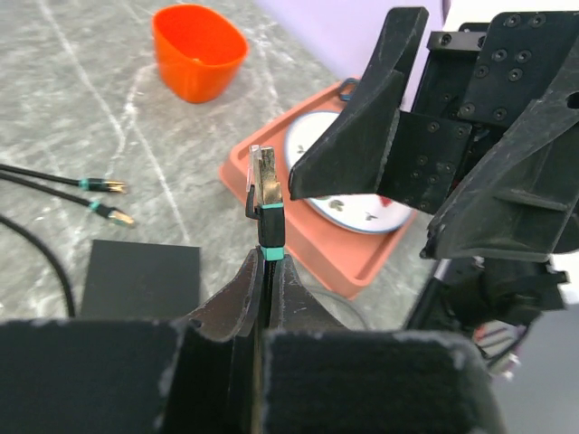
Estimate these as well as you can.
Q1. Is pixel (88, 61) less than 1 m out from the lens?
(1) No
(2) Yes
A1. (2)

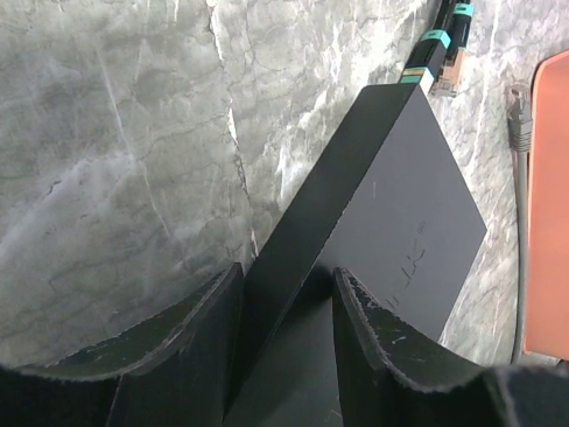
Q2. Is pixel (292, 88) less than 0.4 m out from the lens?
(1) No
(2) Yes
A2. (2)

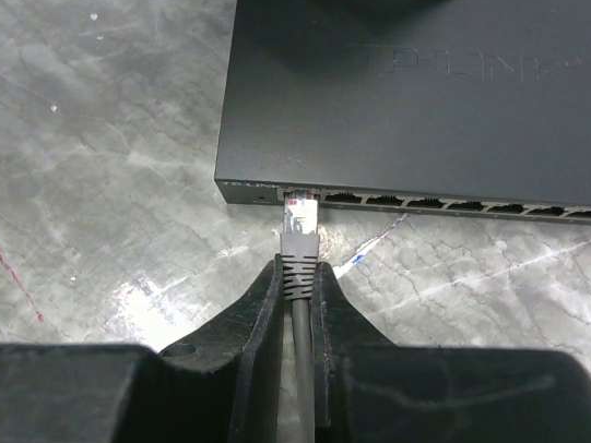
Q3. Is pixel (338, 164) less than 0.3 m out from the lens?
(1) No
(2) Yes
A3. (2)

